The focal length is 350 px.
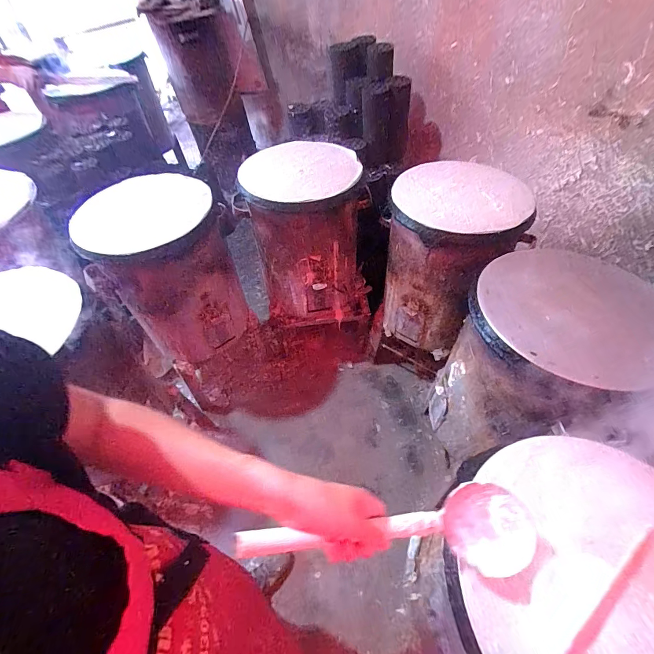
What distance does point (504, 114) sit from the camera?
1.316 meters

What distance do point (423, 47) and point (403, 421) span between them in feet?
5.030

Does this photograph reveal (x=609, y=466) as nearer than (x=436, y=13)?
Yes

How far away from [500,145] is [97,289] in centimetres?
152.6

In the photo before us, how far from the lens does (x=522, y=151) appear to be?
131.2 cm

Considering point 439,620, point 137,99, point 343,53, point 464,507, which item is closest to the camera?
point 464,507

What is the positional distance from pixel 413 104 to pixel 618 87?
0.710 metres

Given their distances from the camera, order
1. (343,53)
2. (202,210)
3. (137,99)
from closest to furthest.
(202,210) → (343,53) → (137,99)

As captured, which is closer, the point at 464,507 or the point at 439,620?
the point at 464,507

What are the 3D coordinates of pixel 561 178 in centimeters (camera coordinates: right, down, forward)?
(85.3, -54.2, 126.5)

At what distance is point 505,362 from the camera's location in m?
0.664

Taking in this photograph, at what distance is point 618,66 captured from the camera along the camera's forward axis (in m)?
1.025

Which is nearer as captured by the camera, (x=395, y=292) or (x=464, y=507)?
(x=464, y=507)

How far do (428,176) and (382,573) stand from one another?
122.9cm

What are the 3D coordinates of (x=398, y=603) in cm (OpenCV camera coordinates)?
(21.3, 82.6, 104.0)

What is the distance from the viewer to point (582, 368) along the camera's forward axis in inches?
24.04

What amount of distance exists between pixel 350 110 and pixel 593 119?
2.740 ft

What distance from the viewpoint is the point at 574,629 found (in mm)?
389

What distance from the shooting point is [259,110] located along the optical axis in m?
2.018

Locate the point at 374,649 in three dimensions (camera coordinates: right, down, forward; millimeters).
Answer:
(134, 905, 976)

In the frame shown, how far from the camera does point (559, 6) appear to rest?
1058mm

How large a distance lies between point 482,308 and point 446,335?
0.480 metres

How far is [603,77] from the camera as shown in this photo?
1.060 m
